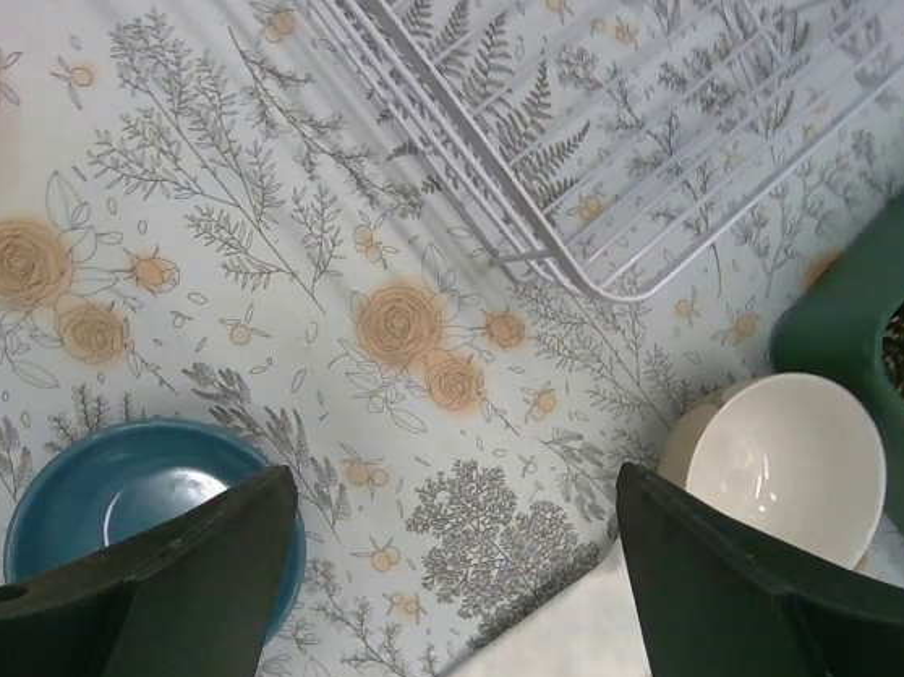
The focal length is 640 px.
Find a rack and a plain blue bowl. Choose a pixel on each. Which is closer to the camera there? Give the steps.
Rack: pixel (598, 153), depth ≈ 34.3 cm
Plain blue bowl: pixel (133, 476), depth ≈ 29.0 cm
Compare the depths: 29.0 < 34.3
Closer: plain blue bowl
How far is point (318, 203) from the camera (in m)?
0.310
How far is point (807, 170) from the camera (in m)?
0.376
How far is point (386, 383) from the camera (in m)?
0.324
